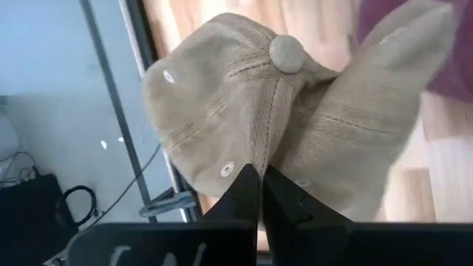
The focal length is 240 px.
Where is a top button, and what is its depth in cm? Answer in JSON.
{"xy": [286, 49], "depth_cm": 11.4}
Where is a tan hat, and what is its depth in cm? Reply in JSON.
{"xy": [248, 104], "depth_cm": 11.6}
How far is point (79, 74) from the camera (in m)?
1.629
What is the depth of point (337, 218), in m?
0.060
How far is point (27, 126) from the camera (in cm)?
194.7
